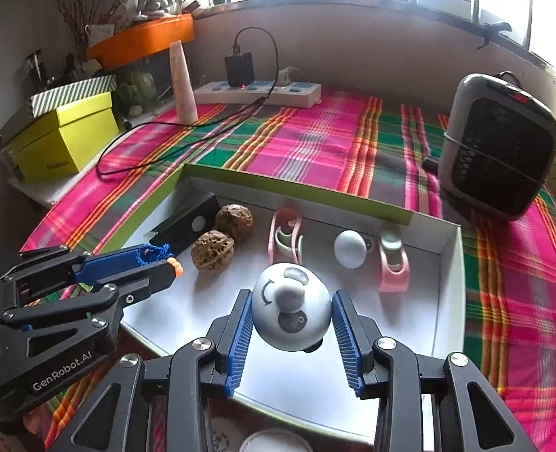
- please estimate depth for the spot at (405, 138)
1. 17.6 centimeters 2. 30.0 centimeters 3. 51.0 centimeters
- 2
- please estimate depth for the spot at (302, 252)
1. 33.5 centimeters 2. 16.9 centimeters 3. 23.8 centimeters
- 2
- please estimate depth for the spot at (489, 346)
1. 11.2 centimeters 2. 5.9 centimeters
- 1
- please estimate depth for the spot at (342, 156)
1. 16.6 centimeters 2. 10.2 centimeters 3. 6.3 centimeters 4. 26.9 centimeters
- 4
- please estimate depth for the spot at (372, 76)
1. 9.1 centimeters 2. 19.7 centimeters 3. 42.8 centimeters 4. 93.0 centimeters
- 3
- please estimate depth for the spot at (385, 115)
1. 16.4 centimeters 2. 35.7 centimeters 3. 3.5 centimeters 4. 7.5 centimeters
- 2
